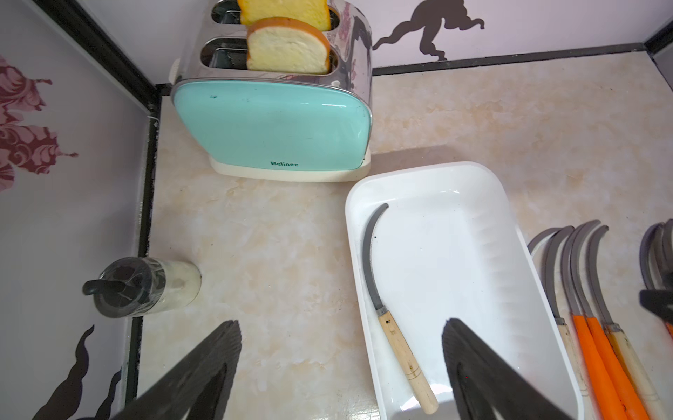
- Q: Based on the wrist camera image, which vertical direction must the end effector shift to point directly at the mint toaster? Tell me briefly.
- Head up to aim at the mint toaster.
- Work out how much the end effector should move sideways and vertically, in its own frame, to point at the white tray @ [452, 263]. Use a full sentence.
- It's 18.8 cm right and 17.5 cm down in the gripper's frame.
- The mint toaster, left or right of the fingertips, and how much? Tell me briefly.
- For the mint toaster: 7.3 cm left.
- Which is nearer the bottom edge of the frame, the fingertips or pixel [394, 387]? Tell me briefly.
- Pixel [394, 387] is closer to the bottom edge than the fingertips.
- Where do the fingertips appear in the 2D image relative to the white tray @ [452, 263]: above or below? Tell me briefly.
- In the 2D image, the fingertips are below the white tray @ [452, 263].
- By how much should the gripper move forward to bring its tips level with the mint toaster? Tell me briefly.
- I'd say 22.6 cm.
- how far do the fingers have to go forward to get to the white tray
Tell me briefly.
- The white tray is 24.2 cm ahead.
